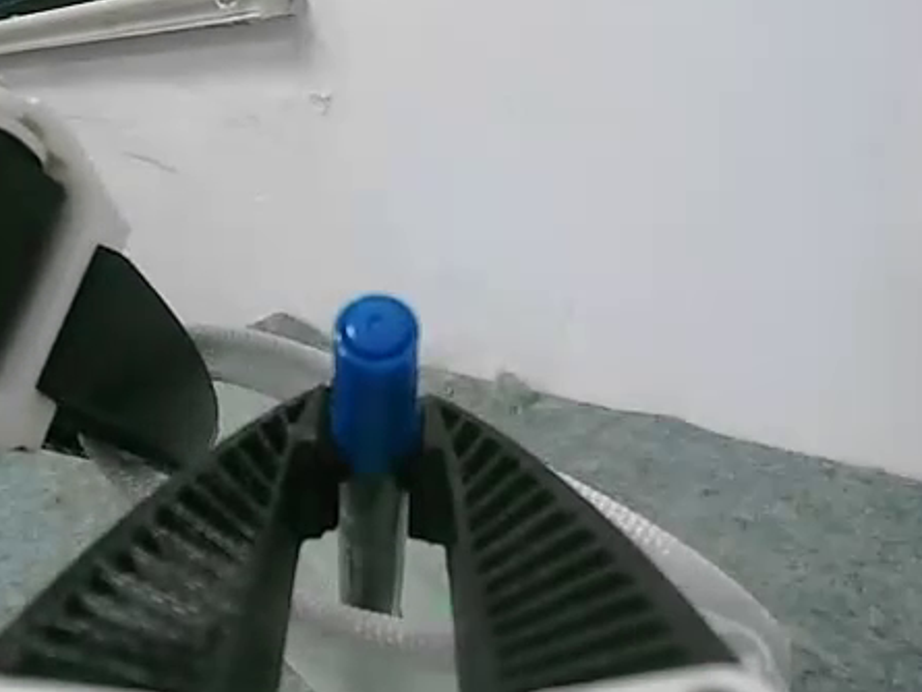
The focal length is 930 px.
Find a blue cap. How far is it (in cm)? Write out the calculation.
Location: (376, 332)
Edge pixels: (375, 295), (375, 473)
Span in pixels = 473 - 295 = 178 px
Actual span: about 2.3 cm
Distance = focal length * actual span / span in pixels = 930 * 2.3 / 178 = 12.0 cm
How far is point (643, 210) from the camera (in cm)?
50.0
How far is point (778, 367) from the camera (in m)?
0.472
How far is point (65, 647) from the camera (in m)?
0.080
